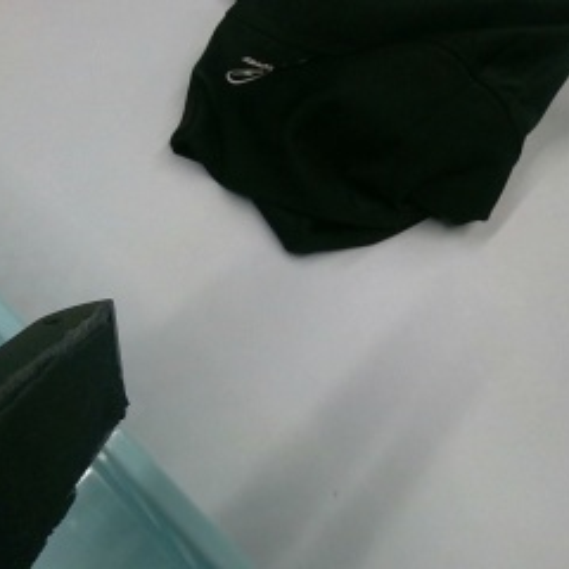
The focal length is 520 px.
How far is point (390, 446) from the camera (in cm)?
20.8
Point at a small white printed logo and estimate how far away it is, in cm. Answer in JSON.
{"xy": [240, 77], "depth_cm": 26.2}
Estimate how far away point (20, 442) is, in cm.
6.2
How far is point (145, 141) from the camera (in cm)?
28.4
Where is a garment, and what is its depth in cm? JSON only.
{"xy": [366, 105], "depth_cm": 22.9}
